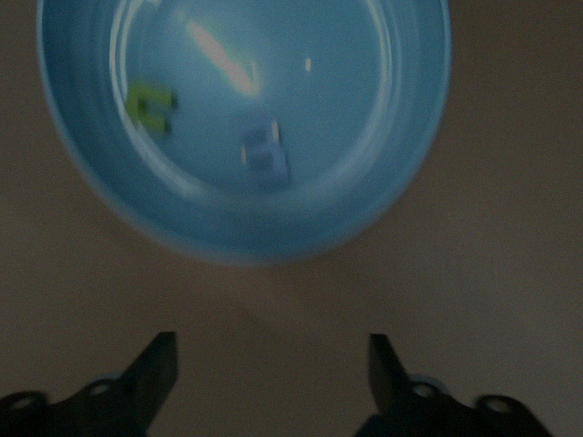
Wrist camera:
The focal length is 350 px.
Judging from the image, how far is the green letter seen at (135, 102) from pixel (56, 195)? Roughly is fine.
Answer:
Approx. 8 cm
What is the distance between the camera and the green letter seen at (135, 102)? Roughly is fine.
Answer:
Approx. 19 cm
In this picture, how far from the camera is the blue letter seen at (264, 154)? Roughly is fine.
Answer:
Approx. 20 cm
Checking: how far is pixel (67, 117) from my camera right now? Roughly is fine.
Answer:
Approx. 18 cm
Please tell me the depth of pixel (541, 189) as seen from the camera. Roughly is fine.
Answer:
Approx. 22 cm
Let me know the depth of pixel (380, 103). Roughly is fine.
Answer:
Approx. 19 cm
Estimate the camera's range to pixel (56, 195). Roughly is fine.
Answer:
Approx. 21 cm
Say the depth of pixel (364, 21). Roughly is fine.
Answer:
Approx. 19 cm
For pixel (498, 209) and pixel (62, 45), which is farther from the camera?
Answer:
Pixel (498, 209)
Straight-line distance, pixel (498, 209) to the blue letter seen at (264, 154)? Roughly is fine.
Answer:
Approx. 15 cm
